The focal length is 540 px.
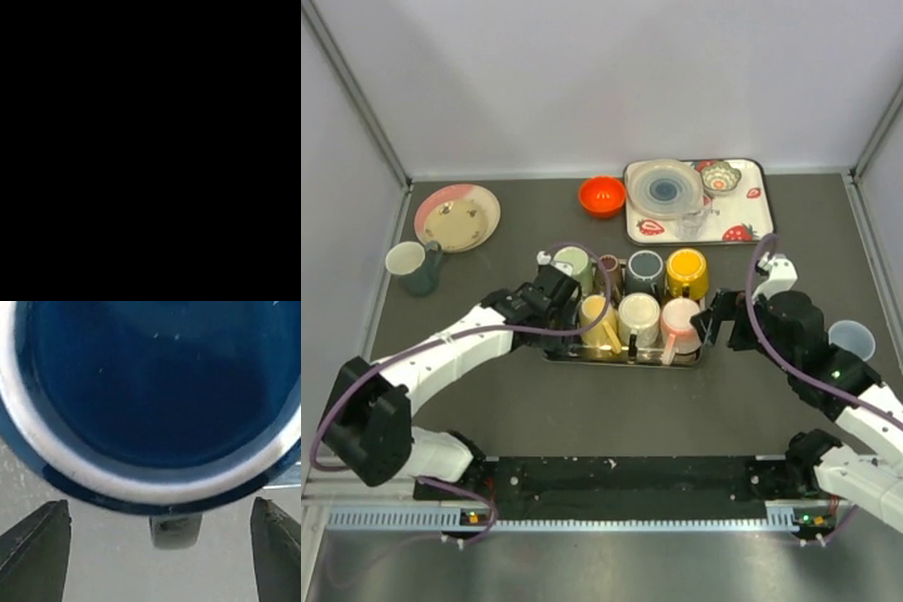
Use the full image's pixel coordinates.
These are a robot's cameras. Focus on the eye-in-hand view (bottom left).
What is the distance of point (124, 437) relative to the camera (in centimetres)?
11.3

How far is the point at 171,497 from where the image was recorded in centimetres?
11.7

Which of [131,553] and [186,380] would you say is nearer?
[186,380]

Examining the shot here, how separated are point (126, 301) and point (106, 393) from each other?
19mm

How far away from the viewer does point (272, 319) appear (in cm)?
10.6

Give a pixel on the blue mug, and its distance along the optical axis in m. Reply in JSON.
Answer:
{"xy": [160, 322], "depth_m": 0.107}

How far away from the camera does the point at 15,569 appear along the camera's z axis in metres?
0.10

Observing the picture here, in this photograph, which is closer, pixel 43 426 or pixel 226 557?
pixel 43 426

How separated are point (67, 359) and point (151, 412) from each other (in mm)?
20

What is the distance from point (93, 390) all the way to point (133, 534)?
0.420 feet

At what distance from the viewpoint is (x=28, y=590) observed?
10.6 cm

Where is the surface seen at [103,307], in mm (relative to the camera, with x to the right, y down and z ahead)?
(-9, -28, 105)

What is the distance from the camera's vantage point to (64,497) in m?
0.23

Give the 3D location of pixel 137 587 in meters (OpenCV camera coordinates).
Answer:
(-0.006, 0.061, 0.239)

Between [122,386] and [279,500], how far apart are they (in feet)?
0.41

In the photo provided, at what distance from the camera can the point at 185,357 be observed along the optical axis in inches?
4.29

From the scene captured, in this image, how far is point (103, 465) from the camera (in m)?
0.11
